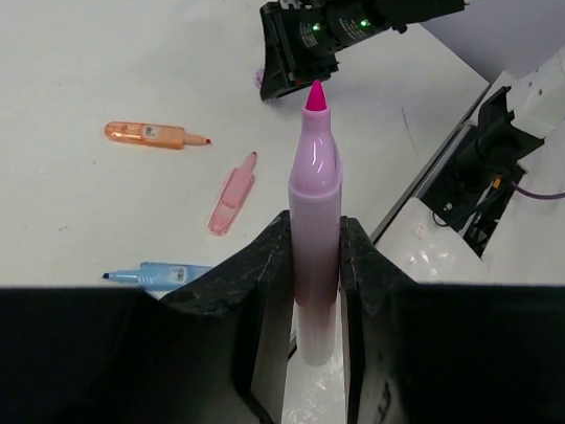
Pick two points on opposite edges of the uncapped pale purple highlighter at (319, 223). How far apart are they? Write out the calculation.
Actual size ≈ 1.3 cm
Endpoints: (291, 223), (339, 223)
Size in pixels = 339 − 291 = 48 px
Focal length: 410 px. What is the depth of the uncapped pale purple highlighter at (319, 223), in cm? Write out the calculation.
Distance = focal length × actual size ÷ size in pixels = 410 × 1.3 ÷ 48 = 11.1 cm
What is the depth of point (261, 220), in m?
0.48
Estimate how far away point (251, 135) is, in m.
0.53
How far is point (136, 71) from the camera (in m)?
0.51
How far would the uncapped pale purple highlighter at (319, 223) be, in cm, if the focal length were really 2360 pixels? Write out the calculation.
Distance = focal length × actual size ÷ size in pixels = 2360 × 1.3 ÷ 48 = 63.9 cm
